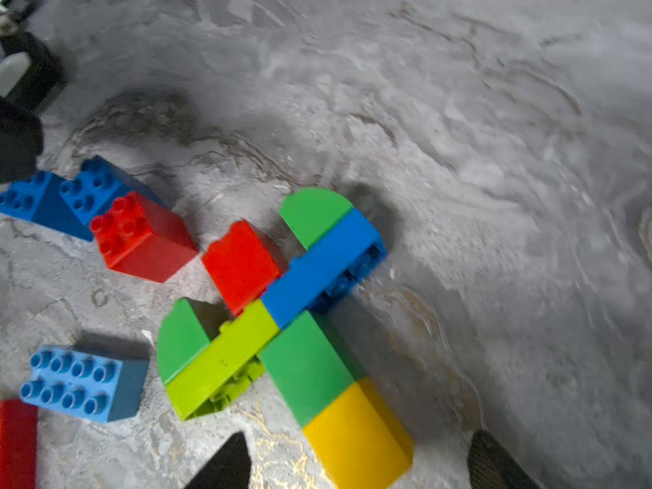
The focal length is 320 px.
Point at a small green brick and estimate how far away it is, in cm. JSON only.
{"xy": [307, 360], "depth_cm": 15.0}
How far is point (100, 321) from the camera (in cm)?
21.4
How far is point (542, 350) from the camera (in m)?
0.158
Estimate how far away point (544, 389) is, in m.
0.154
